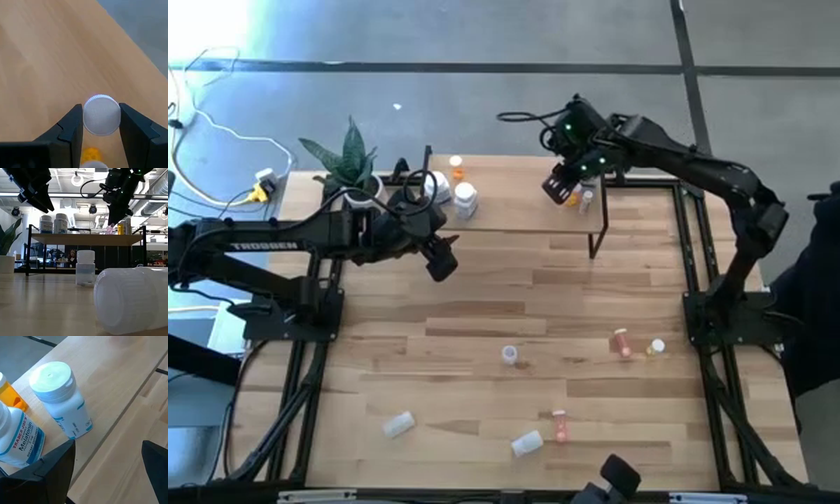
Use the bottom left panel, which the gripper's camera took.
### State the up/down offset of the slim translucent orange bottle near [3, 392] from the gripper's pointing line in the gripper's frame. Tell me briefly.
Just 2.5 cm up.

### How far ahead of your fingertips is the slim translucent orange bottle near [3, 392], counting only the way the gripper faces? Tell me briefly.
The slim translucent orange bottle near [3, 392] is 9.3 cm ahead.

### How far should the hand move laterally to line up with the slim translucent orange bottle near [3, 392]? Tell me briefly.
Roughly 12.9 cm left.

